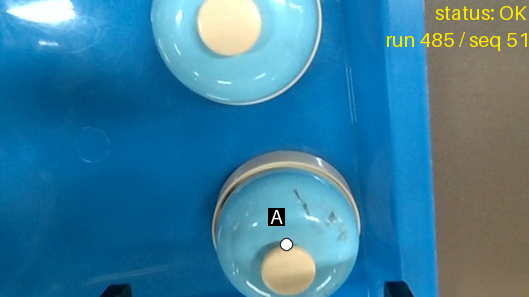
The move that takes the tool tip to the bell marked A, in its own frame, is one centimetre right, two centimetres up and one centimetre back.
